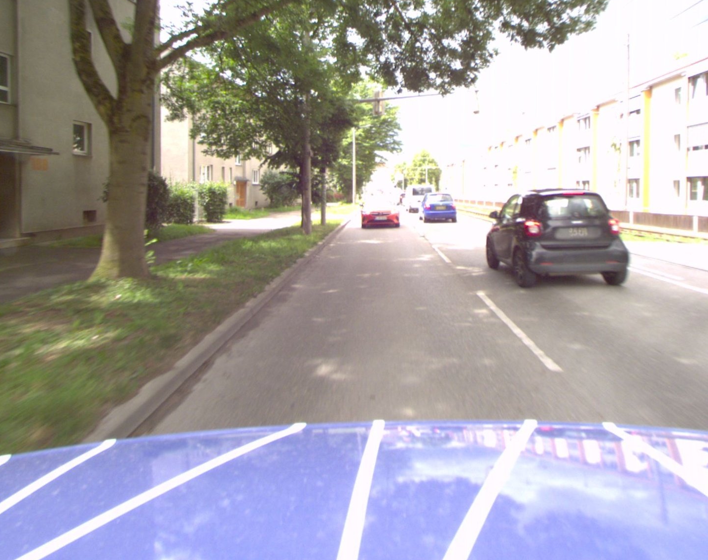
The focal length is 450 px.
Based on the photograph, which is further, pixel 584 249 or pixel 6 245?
pixel 6 245

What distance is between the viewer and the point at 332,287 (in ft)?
27.3

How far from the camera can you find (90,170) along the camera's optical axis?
45.1ft

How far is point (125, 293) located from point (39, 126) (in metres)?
8.68

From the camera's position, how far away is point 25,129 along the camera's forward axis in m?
11.4

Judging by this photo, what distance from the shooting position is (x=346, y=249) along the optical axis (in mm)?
13311

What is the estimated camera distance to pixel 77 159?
13131 mm

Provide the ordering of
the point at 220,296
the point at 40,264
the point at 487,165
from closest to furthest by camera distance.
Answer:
the point at 220,296 → the point at 40,264 → the point at 487,165

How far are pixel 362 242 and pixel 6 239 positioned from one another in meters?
9.51

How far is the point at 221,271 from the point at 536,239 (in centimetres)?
568

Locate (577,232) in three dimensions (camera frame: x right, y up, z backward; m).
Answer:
(3.18, 0.68, -6.15)

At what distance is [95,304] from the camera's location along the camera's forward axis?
19.4 ft

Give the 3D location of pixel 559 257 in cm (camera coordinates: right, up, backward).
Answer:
(294, 32, -623)

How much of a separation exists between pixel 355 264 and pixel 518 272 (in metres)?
4.42

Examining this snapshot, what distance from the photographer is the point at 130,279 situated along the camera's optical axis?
633cm

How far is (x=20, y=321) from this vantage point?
5.53m

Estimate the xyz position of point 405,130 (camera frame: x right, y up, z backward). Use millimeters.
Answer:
(6376, 18135, -51920)

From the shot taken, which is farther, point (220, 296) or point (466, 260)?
point (466, 260)

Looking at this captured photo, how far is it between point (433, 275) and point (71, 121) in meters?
11.3

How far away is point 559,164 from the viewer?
3857 centimetres

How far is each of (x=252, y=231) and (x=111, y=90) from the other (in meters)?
12.8

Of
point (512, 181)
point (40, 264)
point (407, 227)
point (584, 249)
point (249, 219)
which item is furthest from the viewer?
point (512, 181)

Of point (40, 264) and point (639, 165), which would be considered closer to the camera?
point (40, 264)
